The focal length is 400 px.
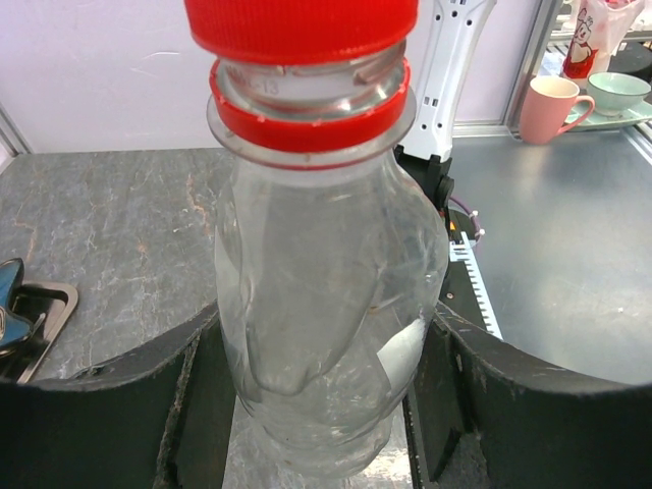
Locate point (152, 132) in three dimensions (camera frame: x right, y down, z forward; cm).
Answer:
(-36.7, -23.1, 81.0)

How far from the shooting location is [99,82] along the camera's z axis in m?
0.734

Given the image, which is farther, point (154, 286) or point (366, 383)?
point (154, 286)

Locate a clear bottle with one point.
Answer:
(326,306)

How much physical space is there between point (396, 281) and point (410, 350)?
21 mm

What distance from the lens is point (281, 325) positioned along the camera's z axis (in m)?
0.079

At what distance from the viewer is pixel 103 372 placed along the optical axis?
0.247 ft

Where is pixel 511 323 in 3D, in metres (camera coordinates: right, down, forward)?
(0.228, 0.098, 0.504)

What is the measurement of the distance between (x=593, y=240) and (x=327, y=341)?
0.650 meters

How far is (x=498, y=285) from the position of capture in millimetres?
545

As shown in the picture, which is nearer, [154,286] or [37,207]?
[154,286]

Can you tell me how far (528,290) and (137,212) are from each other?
61.7cm

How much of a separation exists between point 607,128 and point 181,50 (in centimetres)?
83.1

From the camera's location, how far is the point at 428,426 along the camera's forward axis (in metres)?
0.119

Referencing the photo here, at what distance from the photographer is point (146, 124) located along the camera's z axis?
79.7cm

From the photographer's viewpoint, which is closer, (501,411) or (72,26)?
(501,411)

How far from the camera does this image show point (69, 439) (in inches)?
2.07

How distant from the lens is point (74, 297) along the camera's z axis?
537 millimetres
